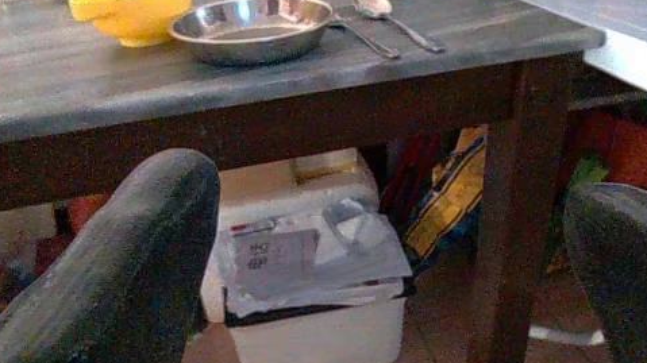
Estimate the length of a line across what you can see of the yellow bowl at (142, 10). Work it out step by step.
True size ~ 10.6 cm
Edges: (78, 20), (190, 4)
Size in pixels = sqrt((190 - 78)**2 + (20 - 4)**2) = 113 px
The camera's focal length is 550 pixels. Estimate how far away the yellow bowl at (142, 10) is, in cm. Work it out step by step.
Depth = focal length * true size / size in pixels = 550 * 10.6 / 113 = 51.6 cm
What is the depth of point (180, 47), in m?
0.552
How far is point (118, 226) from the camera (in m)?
0.072
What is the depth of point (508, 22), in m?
0.582
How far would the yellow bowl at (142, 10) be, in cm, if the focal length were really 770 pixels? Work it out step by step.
Depth = focal length * true size / size in pixels = 770 * 10.6 / 113 = 72.2 cm
